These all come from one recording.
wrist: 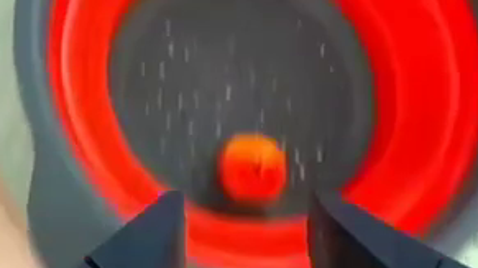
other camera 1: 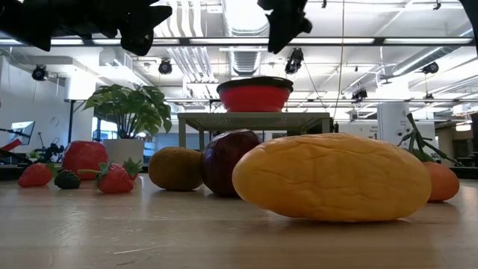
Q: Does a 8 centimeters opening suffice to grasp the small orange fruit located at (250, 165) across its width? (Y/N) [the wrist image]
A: Y
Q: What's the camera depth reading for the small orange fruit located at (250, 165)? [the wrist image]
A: 24 centimeters
